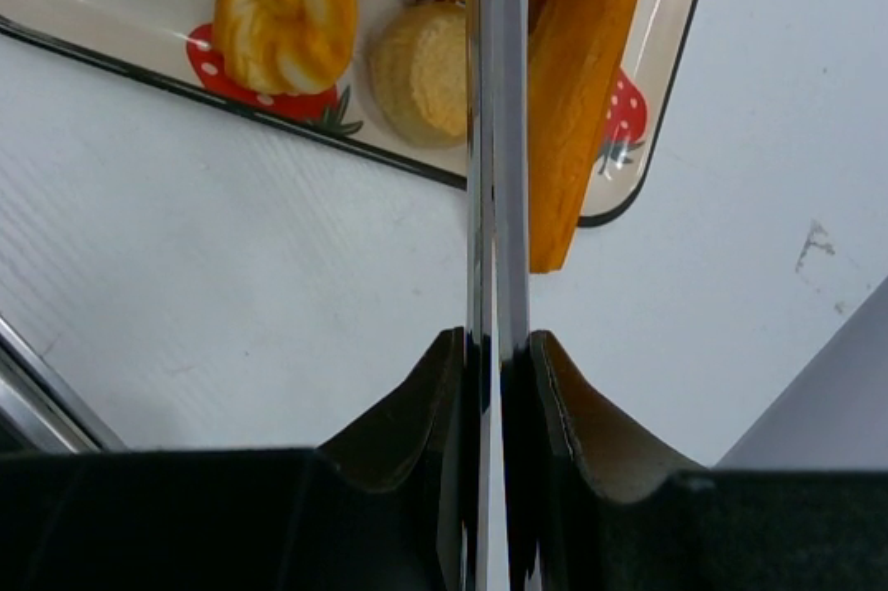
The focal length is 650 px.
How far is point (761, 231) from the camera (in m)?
0.485
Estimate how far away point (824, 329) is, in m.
0.546
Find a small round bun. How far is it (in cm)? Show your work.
Location: (423, 73)
Edges: (418, 5), (418, 146)
Size in the image = 146 − 5 = 141 px
True size ≈ 6.4 cm
Distance = focal length × true size ÷ size in the image = 650 × 6.4 ÷ 141 = 29.5 cm
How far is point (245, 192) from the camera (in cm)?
29.6
